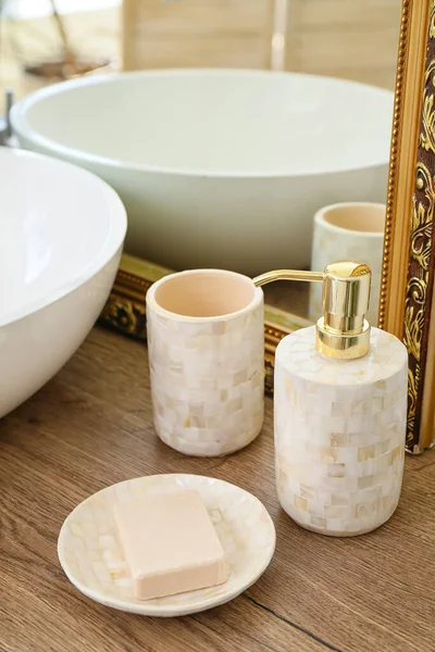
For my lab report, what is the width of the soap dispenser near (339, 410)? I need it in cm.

7.5 centimeters

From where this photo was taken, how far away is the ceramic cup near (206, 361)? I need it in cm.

79.0 centimeters

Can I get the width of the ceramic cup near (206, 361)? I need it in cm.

7.3 centimeters

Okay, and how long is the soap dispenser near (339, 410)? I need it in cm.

15.8 centimeters

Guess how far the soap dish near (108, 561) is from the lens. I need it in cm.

71.9 centimeters

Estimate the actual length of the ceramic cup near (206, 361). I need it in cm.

12.0 centimeters

